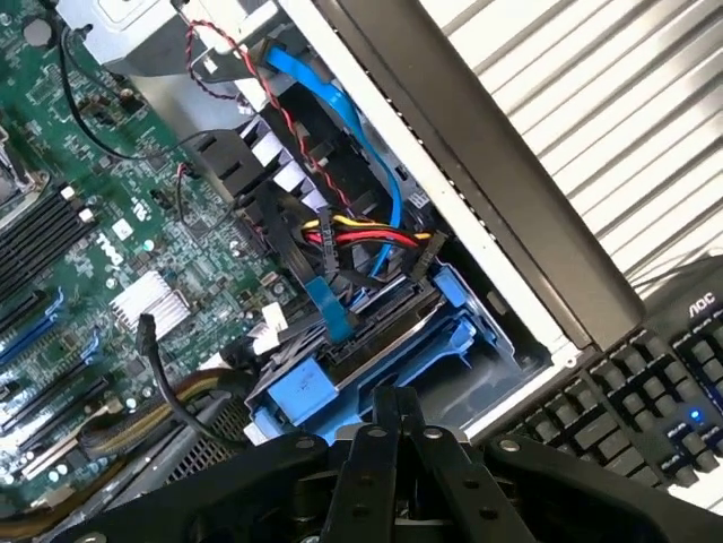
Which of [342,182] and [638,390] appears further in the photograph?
[638,390]

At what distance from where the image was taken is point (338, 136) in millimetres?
250

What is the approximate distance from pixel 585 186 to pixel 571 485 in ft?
1.085

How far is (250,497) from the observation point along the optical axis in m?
0.086

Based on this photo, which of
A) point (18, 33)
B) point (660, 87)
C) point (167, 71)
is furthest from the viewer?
point (660, 87)

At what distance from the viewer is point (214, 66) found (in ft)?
0.634

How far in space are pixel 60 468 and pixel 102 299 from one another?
0.138m

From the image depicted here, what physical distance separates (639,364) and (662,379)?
0.025 meters

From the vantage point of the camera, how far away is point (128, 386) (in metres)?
0.350

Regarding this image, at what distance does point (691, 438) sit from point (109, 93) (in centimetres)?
51.9

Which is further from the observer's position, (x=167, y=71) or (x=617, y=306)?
(x=167, y=71)

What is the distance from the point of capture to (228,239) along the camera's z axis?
0.341 metres

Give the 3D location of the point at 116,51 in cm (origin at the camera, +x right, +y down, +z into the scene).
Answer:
(-13.8, -12.7, 24.9)

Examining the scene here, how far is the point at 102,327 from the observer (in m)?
0.346

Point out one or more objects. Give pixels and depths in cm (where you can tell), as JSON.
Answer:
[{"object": "blue ribbon cable", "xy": [338, 112]}, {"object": "disk", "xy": [368, 350], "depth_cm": 21.0}]

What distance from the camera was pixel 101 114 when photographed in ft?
1.068

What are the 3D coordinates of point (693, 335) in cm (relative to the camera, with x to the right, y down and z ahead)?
(25.5, 4.5, 33.8)

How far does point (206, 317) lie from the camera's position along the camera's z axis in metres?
0.346
